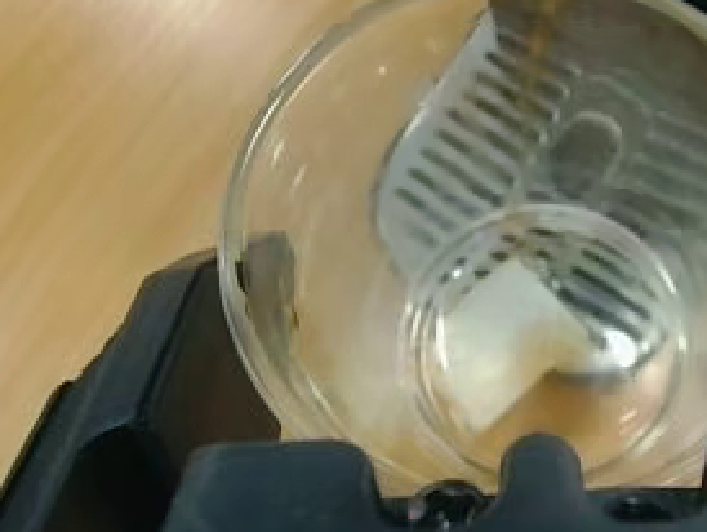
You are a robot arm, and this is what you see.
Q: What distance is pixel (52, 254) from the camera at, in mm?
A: ~234mm.
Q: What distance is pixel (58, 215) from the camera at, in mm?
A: ~238mm.
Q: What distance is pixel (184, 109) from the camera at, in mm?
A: ~239mm.
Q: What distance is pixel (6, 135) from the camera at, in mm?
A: ~251mm.
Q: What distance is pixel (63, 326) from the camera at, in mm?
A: ~225mm.
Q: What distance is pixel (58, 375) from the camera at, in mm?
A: ~221mm.
